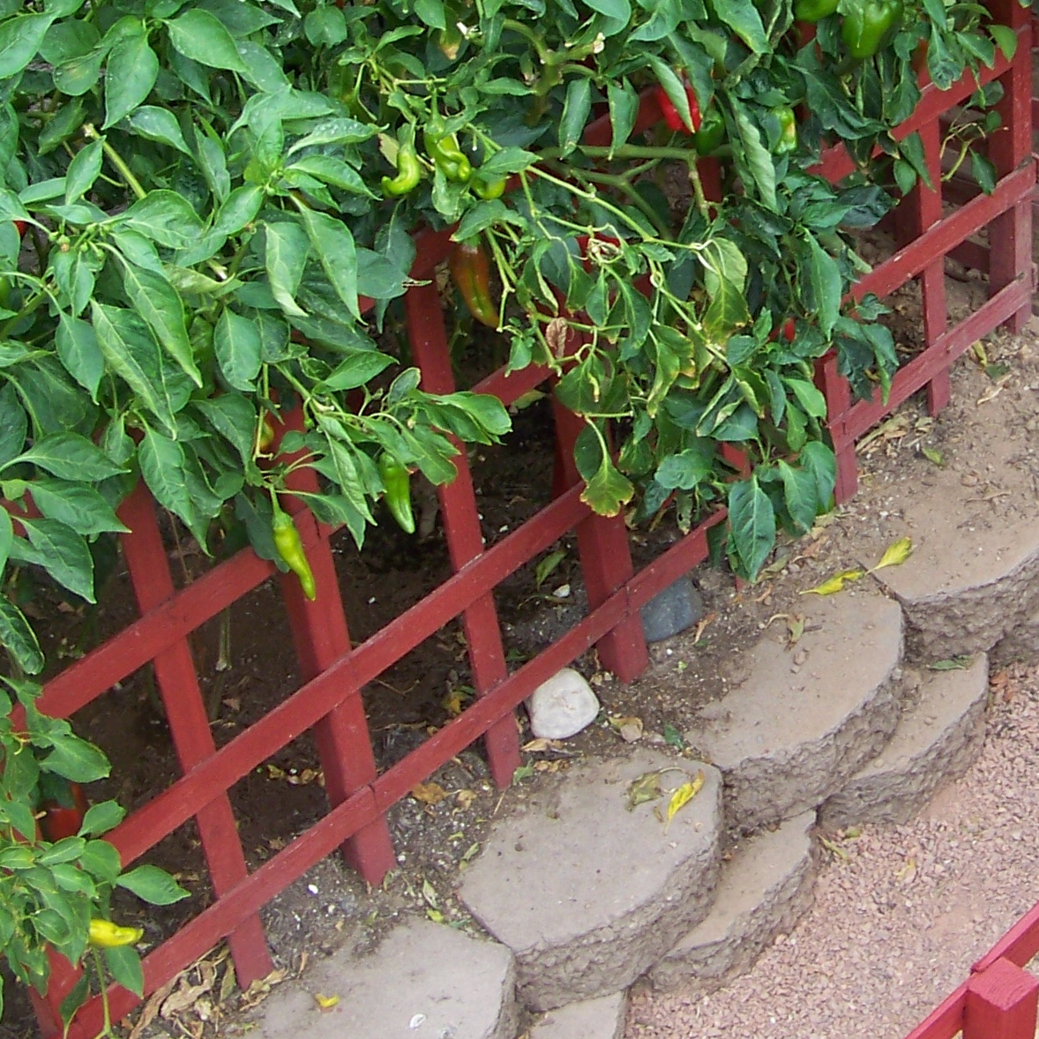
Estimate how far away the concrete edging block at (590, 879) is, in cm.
295.3
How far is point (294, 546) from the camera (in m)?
2.499
